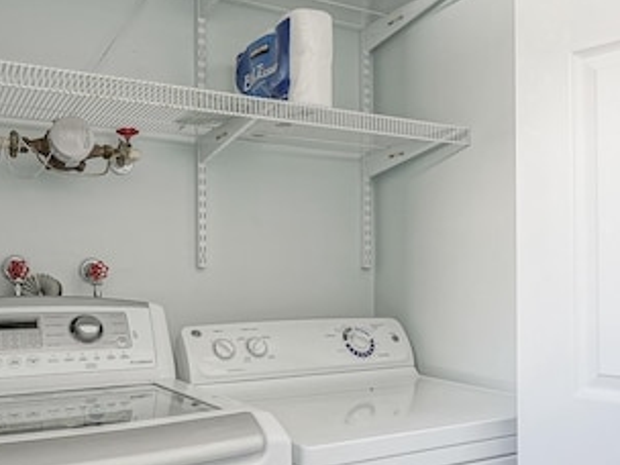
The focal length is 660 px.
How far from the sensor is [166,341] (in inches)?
70.4

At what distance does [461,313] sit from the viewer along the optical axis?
210 centimetres

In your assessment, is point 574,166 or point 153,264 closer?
point 574,166

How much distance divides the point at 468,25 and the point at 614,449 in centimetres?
133

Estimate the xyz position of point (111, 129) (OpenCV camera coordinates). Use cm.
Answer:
(-60, -31, 197)

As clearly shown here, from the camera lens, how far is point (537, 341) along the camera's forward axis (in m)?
1.50

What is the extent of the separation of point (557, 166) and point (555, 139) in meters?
0.06

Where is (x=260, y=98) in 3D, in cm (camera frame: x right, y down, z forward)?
(-14, -36, 182)

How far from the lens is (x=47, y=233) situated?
1881 millimetres

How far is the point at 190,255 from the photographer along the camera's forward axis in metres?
2.12

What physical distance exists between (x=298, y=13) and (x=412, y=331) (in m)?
1.11

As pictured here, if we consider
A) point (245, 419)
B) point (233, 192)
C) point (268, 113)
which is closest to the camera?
point (245, 419)

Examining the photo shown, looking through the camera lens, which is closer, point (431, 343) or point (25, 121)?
point (25, 121)

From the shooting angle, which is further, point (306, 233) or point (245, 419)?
point (306, 233)

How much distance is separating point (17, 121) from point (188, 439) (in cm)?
112

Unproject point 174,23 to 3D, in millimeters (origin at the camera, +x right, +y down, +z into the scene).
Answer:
(-438, -666, 2131)

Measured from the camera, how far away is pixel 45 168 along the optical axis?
6.14 ft

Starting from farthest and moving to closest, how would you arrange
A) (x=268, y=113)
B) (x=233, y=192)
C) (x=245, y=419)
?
(x=233, y=192) → (x=268, y=113) → (x=245, y=419)

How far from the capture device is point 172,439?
1.19 m

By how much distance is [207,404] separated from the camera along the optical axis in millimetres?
1446

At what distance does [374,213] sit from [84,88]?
1.21 metres

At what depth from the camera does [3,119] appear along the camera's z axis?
71.8 inches

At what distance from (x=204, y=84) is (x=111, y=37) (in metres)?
0.32
